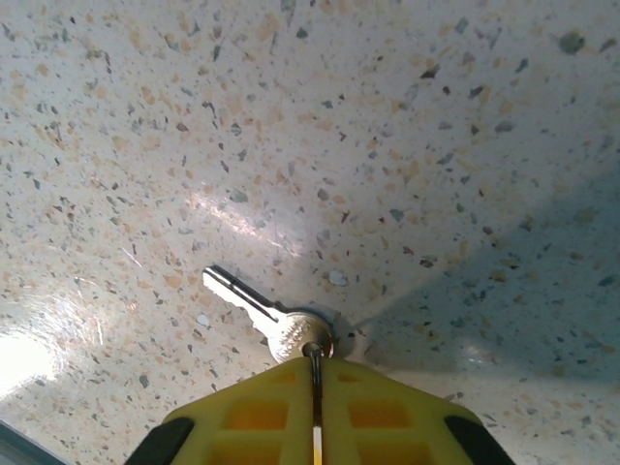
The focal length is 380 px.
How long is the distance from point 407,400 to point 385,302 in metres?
0.024

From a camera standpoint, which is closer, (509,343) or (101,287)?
(509,343)

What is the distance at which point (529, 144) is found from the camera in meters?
0.070

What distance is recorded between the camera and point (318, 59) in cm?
7.5

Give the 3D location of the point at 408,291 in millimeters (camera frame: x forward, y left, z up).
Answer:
(86, -22, -12)

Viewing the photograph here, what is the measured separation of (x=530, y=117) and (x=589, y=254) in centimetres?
2.9

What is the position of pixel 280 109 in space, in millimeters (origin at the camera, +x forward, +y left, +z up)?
(81, 7, 27)

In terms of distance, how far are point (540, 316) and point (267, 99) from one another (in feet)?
0.242

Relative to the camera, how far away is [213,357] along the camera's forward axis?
0.357ft

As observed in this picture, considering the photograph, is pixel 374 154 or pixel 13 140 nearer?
pixel 374 154

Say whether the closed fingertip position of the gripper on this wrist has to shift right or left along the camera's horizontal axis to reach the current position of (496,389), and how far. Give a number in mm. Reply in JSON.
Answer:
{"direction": "right", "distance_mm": 42}

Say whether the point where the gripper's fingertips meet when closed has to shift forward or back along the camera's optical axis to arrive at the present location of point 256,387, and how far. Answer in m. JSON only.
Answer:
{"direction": "back", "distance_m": 0.019}

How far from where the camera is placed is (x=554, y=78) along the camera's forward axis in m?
0.066

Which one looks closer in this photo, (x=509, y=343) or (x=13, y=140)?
(x=509, y=343)

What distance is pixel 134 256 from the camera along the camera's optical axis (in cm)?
10.5

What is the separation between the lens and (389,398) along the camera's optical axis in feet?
0.232

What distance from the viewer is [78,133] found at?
3.81 inches

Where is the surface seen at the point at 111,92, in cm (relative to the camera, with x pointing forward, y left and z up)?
(9.0, 4.8, 3.5)

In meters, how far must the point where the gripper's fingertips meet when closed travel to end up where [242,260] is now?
0.034

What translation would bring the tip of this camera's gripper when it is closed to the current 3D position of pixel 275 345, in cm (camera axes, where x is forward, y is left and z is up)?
(0.7, 1.1, 0.6)

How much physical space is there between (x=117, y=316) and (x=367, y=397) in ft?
0.269

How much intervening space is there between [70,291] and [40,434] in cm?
7.5

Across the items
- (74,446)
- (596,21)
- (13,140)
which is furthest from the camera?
(74,446)

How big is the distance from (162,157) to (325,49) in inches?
1.84

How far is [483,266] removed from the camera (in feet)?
0.261

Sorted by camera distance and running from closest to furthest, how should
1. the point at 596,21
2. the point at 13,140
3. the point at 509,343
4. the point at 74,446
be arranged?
the point at 596,21 → the point at 509,343 → the point at 13,140 → the point at 74,446

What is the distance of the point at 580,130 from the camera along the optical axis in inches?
2.64
